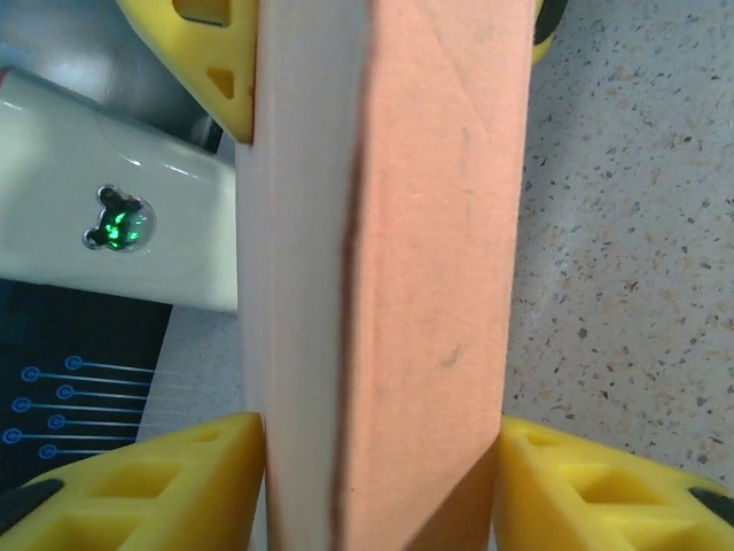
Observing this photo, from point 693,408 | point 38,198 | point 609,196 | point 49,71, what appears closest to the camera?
point 693,408

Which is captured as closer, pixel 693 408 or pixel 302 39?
pixel 302 39

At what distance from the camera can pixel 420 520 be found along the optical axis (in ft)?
0.222

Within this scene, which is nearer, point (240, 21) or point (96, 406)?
point (240, 21)

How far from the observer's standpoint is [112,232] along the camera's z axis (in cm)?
30.5

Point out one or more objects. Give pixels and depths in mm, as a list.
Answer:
- box (390, 277): 60 mm

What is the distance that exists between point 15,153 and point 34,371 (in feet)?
1.218

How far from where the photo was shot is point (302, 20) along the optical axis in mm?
69

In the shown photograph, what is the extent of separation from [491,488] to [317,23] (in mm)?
78

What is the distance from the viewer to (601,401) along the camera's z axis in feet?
0.512

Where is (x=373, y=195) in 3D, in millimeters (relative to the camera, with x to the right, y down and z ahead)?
(1, -10, 57)

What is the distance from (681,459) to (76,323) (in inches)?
24.01

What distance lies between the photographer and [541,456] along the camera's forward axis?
71 mm

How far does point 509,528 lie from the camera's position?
0.076 m

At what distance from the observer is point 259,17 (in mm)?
88

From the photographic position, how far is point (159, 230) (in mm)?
321

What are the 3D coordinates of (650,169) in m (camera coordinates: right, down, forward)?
(0.104, -0.038, 0.161)

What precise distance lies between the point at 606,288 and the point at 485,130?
4.97 inches
